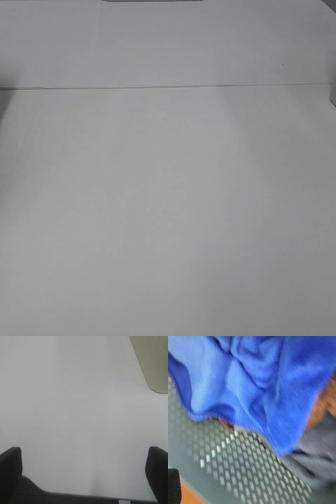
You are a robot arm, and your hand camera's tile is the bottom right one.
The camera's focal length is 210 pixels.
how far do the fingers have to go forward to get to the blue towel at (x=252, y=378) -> 14 cm
